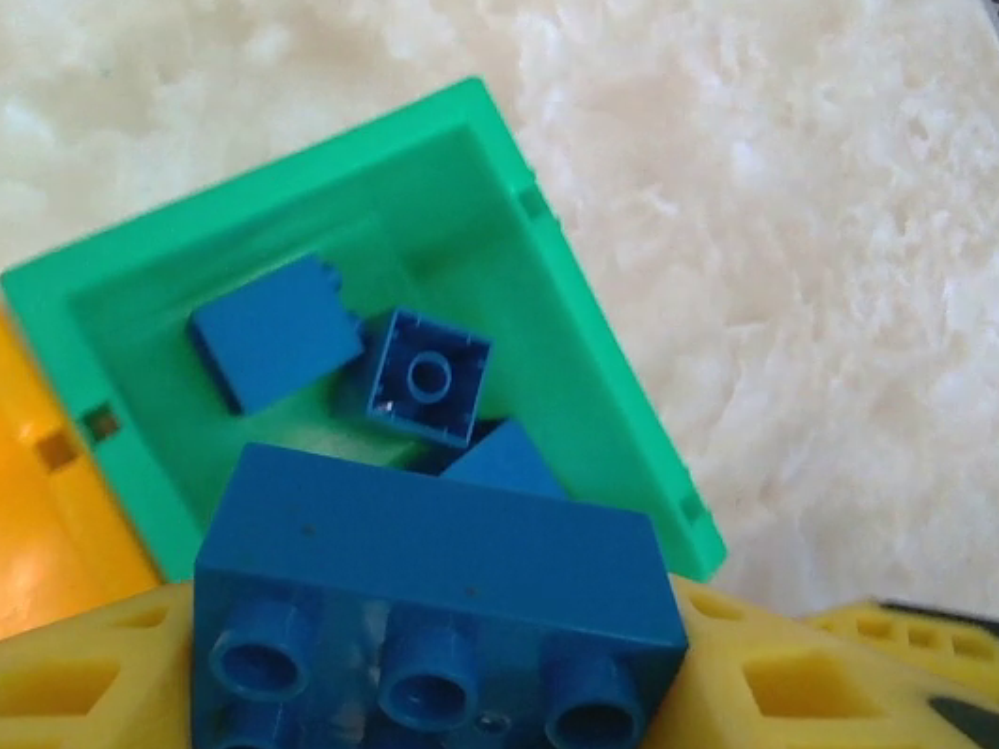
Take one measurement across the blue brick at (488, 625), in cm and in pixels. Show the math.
Physical size ≈ 5.0 cm
Edge pixels: (195, 615), (685, 632)
Size in the image = √((685 - 195)² + (632 - 615)²) = 490 px
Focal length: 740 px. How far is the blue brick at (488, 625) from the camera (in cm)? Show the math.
Distance from the camera = focal length · physical size / size in the image = 740 · 5.0 / 490 = 7.6 cm
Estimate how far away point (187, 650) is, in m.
0.080
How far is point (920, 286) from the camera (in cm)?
34.0
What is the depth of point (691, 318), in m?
0.294
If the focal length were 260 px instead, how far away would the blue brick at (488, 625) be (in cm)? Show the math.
Distance from the camera = focal length · physical size / size in the image = 260 · 5.0 / 490 = 2.7 cm
